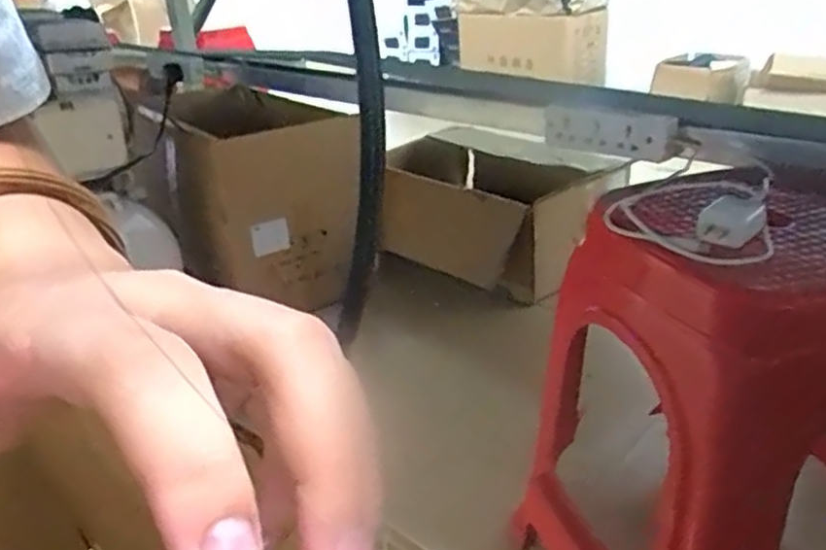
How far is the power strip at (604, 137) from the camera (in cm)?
81.8
